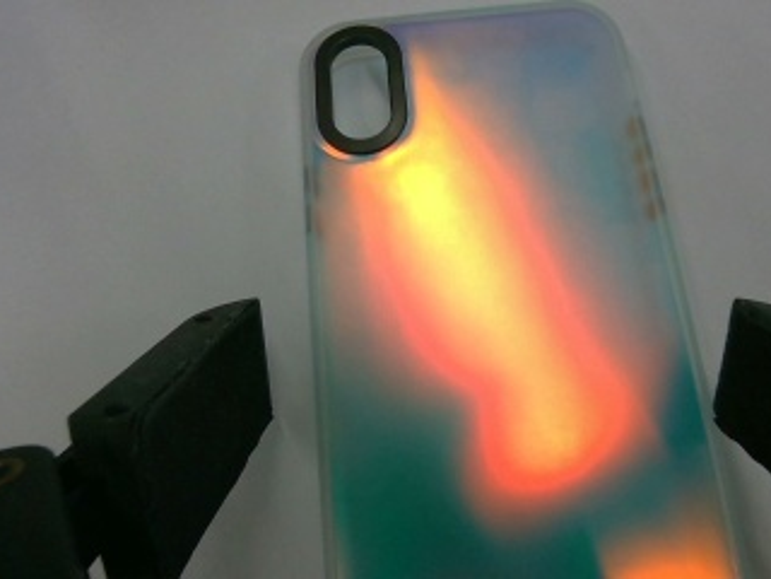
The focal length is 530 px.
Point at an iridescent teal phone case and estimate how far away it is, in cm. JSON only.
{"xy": [519, 464], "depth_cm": 10.0}
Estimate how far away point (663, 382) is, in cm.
10.9
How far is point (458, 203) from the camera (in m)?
0.117
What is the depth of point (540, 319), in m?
0.111
